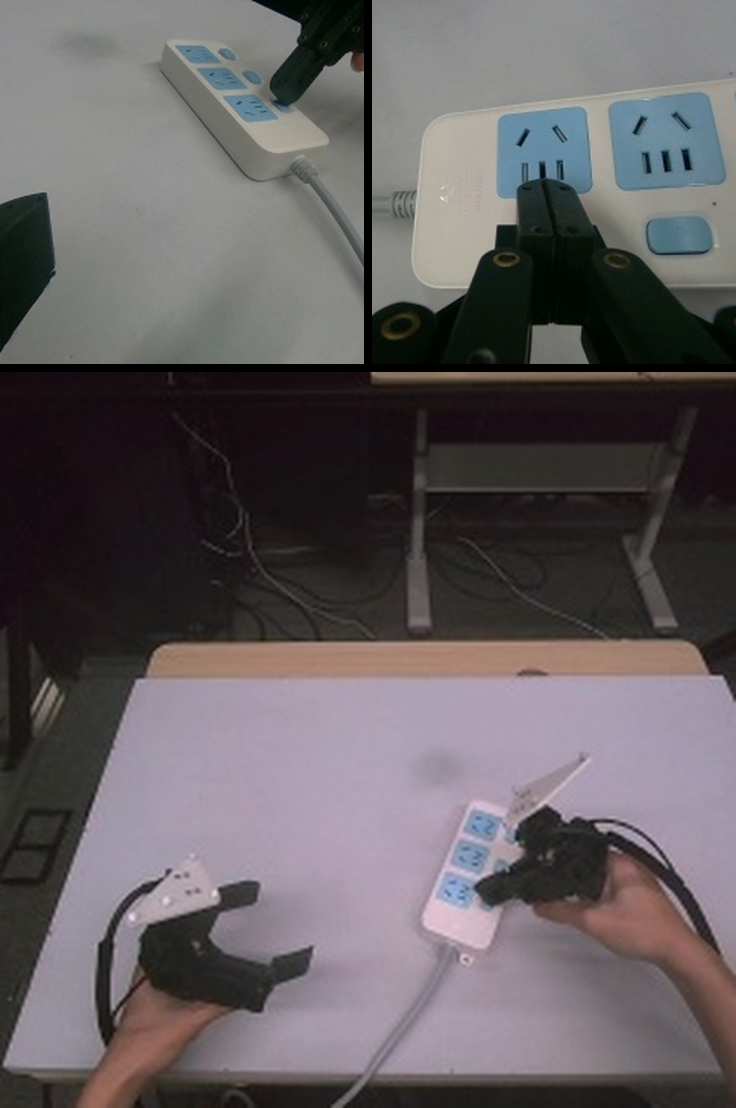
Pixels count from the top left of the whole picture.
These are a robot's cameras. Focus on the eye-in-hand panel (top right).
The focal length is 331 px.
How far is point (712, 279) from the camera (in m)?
0.097
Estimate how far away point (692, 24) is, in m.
0.157
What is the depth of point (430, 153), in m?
0.134
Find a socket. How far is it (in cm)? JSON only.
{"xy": [541, 144], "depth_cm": 12.3}
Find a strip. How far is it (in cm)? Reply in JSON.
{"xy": [454, 228], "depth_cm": 12.1}
